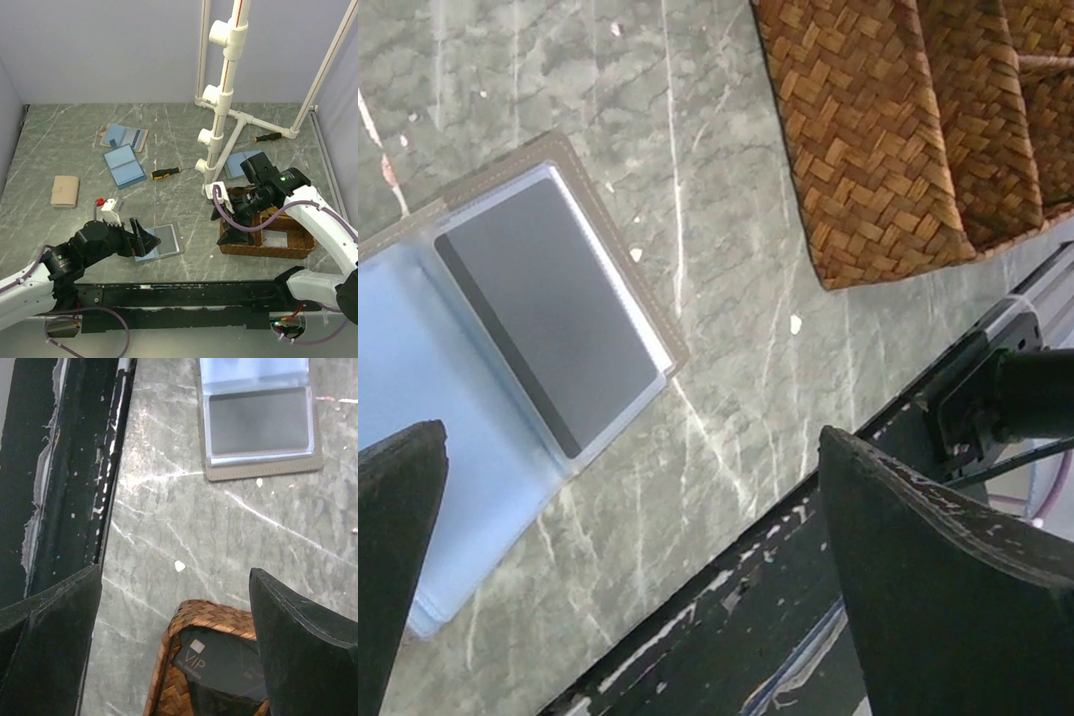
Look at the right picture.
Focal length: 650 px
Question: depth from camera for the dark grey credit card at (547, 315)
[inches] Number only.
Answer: 8.7

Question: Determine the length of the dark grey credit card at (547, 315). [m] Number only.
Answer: 0.085

